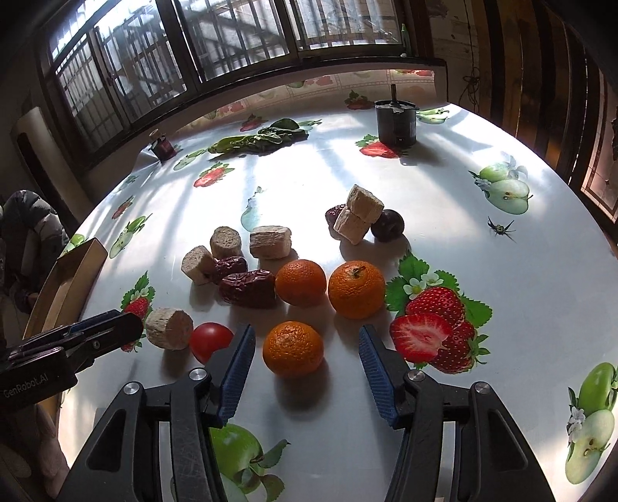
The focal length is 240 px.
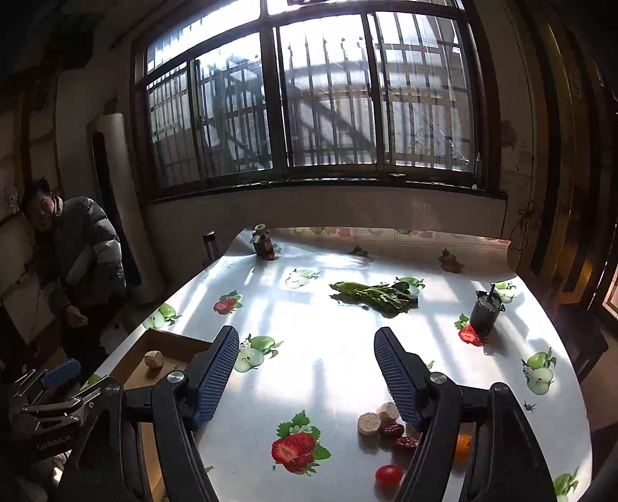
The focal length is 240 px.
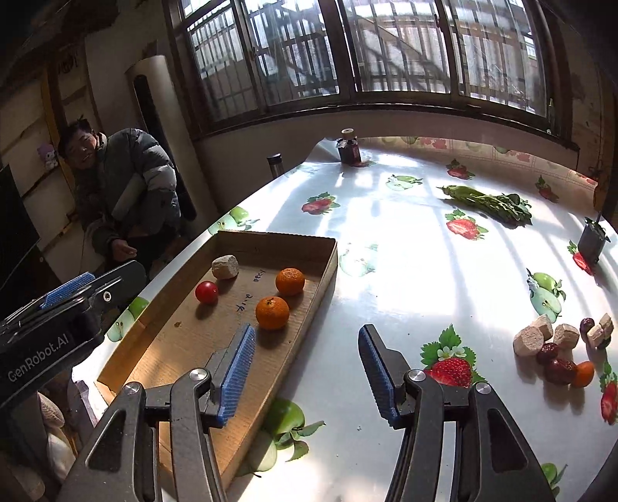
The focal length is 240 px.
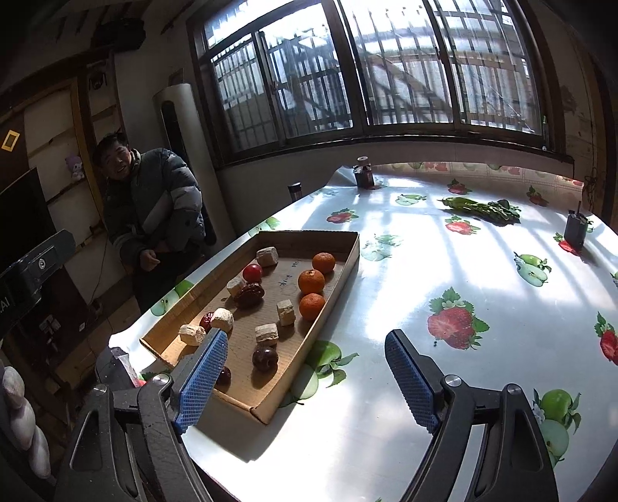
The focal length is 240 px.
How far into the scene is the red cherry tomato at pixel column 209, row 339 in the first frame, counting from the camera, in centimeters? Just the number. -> 13.2
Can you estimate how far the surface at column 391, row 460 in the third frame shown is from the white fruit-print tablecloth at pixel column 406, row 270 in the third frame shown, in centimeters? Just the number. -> 21.1
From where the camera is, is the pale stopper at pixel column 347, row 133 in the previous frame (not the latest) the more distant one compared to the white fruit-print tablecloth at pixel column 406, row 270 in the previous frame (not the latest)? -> yes
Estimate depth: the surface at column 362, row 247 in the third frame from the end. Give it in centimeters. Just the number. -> 67.7
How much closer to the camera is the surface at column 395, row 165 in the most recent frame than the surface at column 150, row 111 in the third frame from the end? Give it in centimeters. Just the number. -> 70.6
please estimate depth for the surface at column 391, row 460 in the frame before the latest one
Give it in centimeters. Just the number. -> 12.7
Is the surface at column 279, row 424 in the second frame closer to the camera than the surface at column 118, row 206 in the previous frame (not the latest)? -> yes
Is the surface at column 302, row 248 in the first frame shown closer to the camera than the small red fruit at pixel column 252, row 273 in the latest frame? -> yes
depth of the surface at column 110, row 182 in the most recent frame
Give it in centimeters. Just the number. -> 80.4
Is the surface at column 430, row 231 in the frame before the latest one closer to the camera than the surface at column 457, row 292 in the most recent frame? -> no
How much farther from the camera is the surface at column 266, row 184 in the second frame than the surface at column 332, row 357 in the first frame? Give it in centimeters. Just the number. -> 122.0
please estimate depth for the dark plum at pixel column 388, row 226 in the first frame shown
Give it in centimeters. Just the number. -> 16.7
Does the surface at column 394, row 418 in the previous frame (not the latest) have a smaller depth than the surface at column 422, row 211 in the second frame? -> yes
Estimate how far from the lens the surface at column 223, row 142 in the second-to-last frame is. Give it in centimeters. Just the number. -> 159.6
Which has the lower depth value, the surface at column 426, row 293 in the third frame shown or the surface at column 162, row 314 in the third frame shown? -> surface at column 426, row 293 in the third frame shown
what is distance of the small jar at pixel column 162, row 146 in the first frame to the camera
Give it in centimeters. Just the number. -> 52.8
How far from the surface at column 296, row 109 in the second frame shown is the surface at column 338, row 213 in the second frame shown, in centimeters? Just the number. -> 70.5
